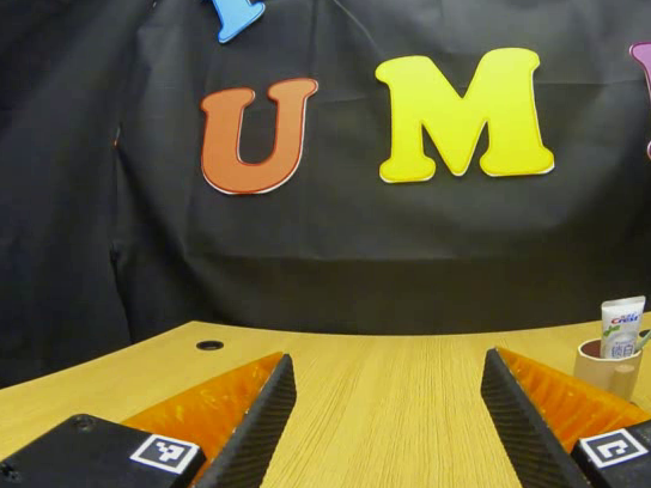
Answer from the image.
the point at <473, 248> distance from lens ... 63 centimetres.
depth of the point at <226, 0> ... 75 centimetres.
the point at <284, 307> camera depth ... 77 centimetres.
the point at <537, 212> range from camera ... 58 centimetres.
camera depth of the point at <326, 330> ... 75 centimetres.
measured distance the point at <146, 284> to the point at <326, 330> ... 46 centimetres.
